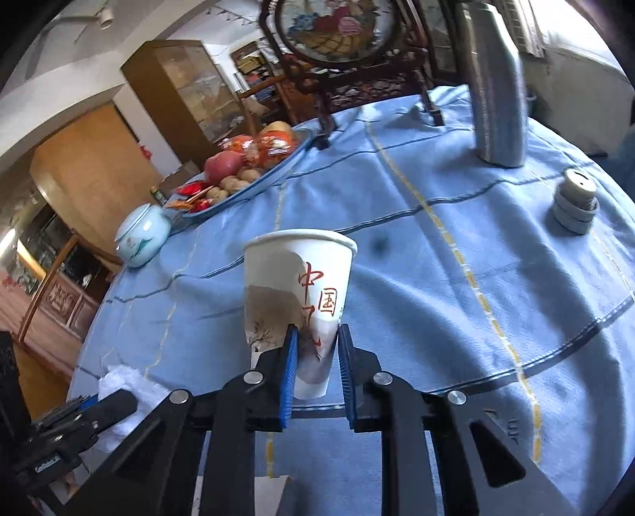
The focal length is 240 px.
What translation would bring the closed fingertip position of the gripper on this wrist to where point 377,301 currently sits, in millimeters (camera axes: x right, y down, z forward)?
(38, -16, 30)

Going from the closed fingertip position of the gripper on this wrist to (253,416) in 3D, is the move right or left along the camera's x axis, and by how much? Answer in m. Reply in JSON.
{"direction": "left", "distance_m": 0.021}

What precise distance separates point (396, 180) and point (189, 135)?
233.8 centimetres

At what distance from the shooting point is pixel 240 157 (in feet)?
1.42

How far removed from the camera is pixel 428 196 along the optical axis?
0.21 meters

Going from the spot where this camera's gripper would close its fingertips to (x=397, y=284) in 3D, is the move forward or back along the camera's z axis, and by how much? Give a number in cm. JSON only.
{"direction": "forward", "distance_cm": 3.0}

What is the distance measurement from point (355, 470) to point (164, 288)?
1.057ft

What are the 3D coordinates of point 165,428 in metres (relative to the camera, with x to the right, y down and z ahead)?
(-0.046, 0.048, 0.052)

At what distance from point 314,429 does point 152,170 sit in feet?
8.98

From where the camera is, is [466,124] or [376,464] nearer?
[376,464]

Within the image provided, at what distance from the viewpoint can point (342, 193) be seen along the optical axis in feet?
0.90

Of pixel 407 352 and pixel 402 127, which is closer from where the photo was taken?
pixel 407 352

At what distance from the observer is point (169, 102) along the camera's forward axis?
151.8cm

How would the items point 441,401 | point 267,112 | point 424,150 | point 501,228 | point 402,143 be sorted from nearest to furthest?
1. point 441,401
2. point 501,228
3. point 424,150
4. point 402,143
5. point 267,112

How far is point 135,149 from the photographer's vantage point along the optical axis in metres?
1.71

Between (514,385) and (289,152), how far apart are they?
0.41 m

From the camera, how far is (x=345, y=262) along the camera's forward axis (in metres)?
0.12

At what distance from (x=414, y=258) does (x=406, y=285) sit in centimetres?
2.9

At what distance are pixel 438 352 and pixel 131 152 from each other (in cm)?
271.6

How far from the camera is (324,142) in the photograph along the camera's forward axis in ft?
1.27

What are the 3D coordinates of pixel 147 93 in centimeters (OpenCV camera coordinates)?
(-159.6, -164.6, 139.2)

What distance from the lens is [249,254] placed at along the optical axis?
126mm

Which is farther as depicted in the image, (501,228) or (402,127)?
(402,127)

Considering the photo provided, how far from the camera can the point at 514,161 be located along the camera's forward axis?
0.19m

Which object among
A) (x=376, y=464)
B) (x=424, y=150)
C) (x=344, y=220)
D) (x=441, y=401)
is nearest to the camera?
(x=441, y=401)

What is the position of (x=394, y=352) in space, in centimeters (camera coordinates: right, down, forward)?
(4.5, 4.9, 13.6)

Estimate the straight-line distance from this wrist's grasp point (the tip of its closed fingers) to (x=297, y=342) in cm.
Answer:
2.3
